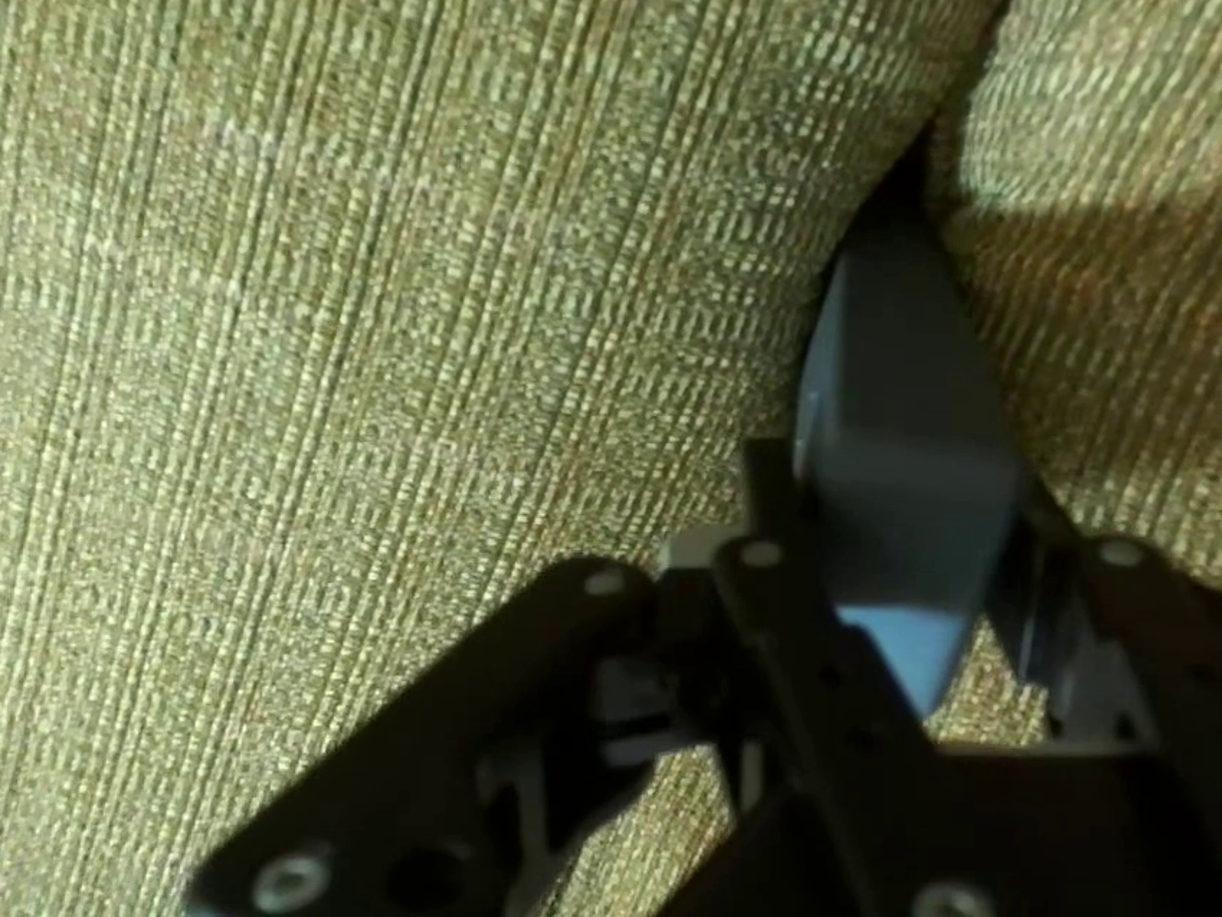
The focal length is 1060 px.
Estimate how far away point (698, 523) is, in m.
0.236
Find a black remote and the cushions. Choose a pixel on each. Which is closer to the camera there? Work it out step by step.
Black remote: at (913, 376), depth ≈ 16.0 cm
Cushions: at (372, 255), depth ≈ 19.6 cm
Compare the depths: 16.0 < 19.6
Closer: black remote
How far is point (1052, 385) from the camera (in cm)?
19.5
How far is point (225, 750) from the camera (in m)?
0.241
